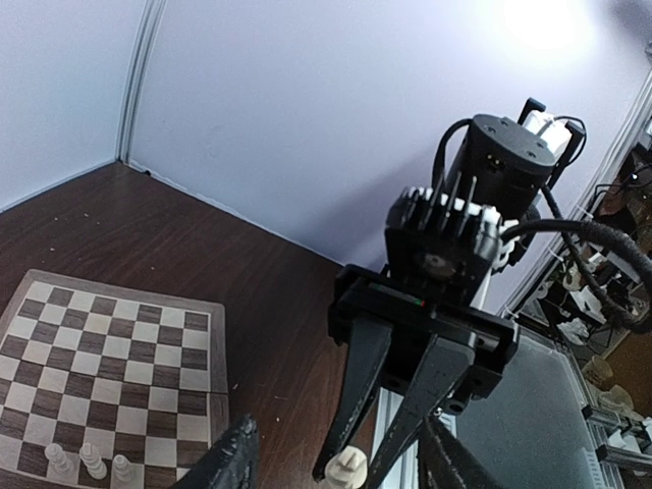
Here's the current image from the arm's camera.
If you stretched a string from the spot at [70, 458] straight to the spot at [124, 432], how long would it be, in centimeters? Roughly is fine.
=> 6 cm
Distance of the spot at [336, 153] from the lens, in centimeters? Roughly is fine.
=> 67 cm
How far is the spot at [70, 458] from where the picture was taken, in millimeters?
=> 205 mm
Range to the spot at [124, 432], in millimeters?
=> 253 mm
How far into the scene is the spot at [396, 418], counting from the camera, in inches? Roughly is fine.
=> 5 in
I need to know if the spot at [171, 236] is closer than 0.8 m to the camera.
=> yes
